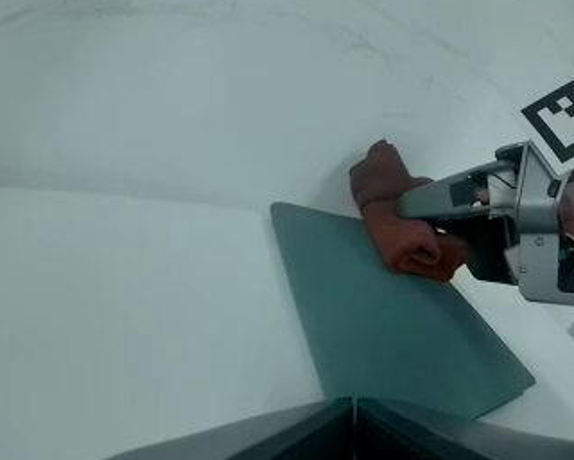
**I'd like the distance from the camera to the spot at [178, 275]. Measure in cm.**
16.9 cm.

**I'd like the distance from the camera to the spot at [388, 189]. Measure in cm.**
24.8 cm.

**I'd like the distance from the camera to the spot at [460, 254]. Measure in cm.**
20.5 cm.

